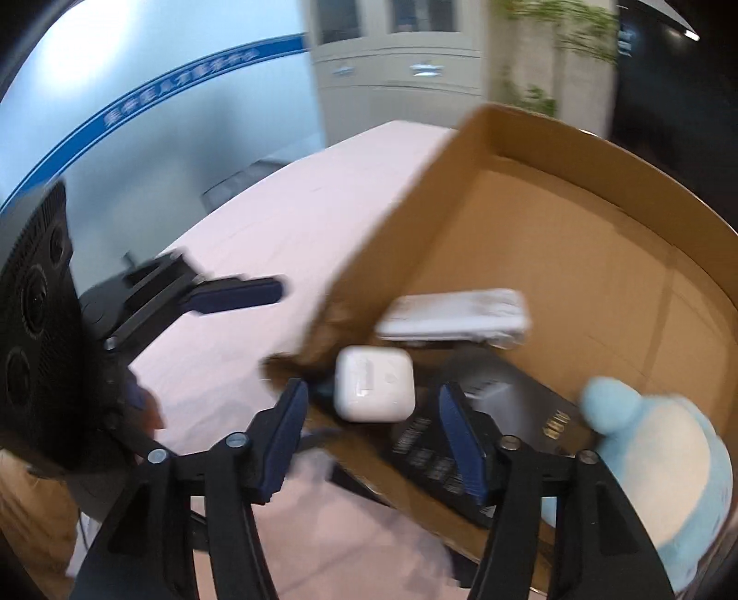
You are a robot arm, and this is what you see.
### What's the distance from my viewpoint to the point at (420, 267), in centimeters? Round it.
26 centimetres

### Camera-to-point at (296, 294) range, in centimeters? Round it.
33 centimetres

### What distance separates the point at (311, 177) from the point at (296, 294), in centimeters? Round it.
33 centimetres

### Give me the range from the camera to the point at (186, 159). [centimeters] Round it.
99 centimetres

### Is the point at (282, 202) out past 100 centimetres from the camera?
no

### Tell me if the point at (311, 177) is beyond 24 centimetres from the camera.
yes

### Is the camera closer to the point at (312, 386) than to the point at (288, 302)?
yes

